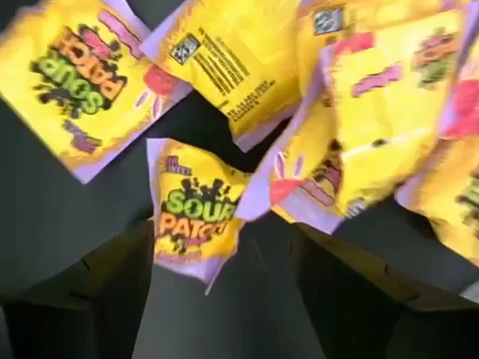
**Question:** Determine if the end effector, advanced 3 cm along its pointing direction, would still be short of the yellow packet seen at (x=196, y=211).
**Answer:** yep

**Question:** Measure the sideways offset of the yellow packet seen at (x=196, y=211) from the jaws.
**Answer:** left 0.9 cm

